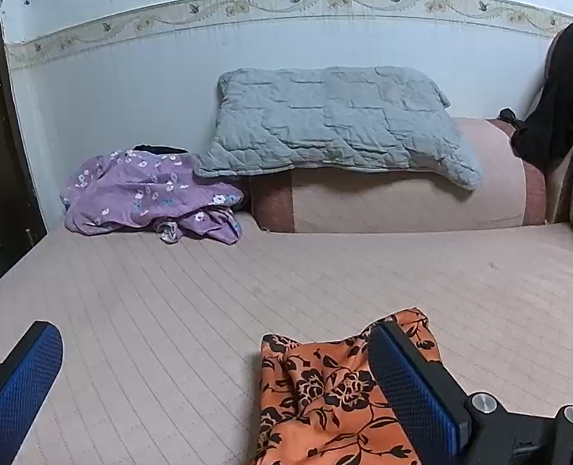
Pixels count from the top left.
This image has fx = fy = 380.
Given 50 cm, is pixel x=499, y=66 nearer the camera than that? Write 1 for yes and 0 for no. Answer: 0
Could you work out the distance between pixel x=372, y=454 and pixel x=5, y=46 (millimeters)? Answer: 1464 mm
